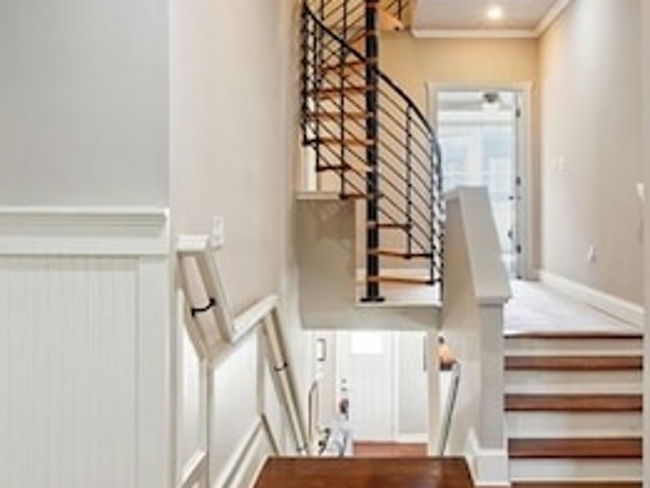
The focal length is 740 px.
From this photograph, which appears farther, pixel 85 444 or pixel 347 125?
pixel 347 125

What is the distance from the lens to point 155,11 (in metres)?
2.43

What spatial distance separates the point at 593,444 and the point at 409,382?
624 centimetres

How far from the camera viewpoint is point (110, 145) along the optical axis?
2.45 m

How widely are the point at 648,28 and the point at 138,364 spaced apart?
6.53 feet

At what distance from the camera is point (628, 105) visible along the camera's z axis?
4671 millimetres

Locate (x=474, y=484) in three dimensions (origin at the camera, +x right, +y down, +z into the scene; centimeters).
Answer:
(75, 118, 354)

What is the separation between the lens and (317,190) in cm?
629

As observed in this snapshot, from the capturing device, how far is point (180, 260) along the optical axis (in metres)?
2.60

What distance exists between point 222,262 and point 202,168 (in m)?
0.54

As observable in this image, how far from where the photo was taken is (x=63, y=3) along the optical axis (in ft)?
8.08

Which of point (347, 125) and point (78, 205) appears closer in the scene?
point (78, 205)

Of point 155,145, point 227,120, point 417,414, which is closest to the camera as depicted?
point 155,145

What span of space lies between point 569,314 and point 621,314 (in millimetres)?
378

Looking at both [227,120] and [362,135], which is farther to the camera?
[362,135]

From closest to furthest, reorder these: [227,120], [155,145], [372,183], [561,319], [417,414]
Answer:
[155,145], [227,120], [561,319], [372,183], [417,414]

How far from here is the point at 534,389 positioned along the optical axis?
12.6 feet

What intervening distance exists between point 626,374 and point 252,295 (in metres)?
2.09

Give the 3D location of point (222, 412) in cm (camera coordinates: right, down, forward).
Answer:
(-42, 74, 336)

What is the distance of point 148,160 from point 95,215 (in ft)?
0.76

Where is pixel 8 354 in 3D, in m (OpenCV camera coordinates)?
(-0.96, 0.35, 2.51)

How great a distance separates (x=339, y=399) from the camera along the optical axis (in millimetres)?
9412

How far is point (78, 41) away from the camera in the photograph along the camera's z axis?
2456 millimetres
